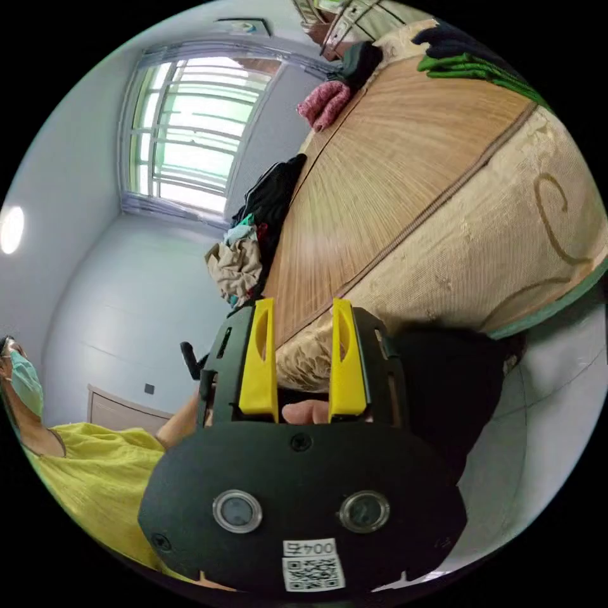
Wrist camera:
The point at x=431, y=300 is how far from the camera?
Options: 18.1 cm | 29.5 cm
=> 18.1 cm
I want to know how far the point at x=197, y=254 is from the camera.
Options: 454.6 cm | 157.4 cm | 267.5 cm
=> 267.5 cm
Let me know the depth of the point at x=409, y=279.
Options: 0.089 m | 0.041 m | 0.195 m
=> 0.195 m
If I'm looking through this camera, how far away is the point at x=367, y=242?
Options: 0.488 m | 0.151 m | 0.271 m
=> 0.271 m
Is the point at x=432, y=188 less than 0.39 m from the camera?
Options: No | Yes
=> Yes
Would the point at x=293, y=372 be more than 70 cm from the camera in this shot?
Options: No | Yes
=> No
